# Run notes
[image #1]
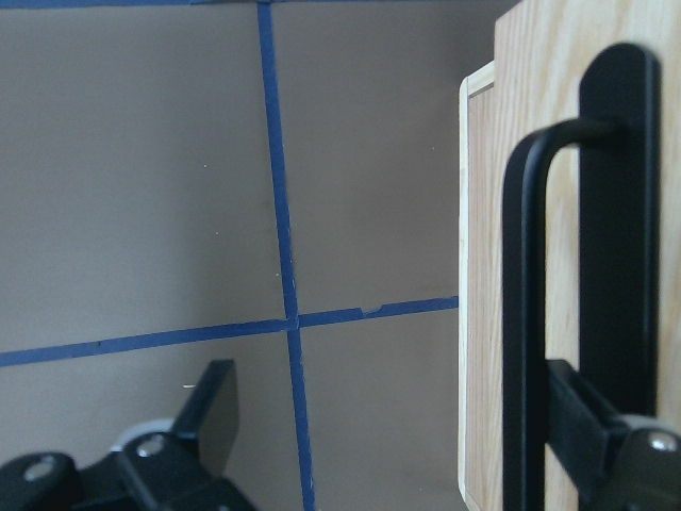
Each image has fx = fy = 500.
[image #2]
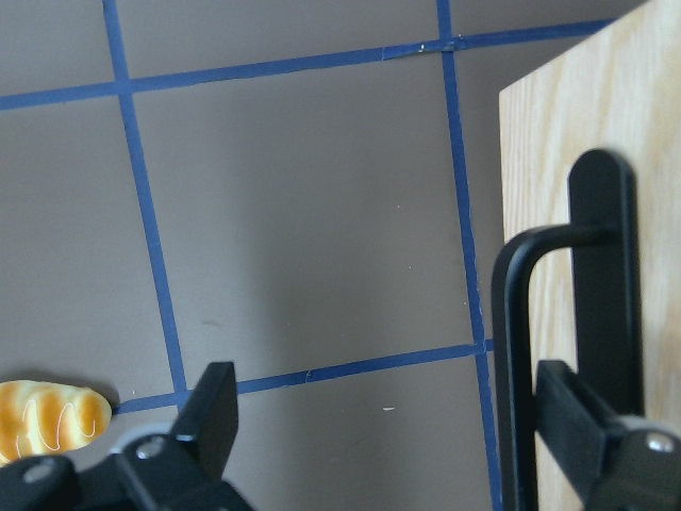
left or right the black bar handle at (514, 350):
right
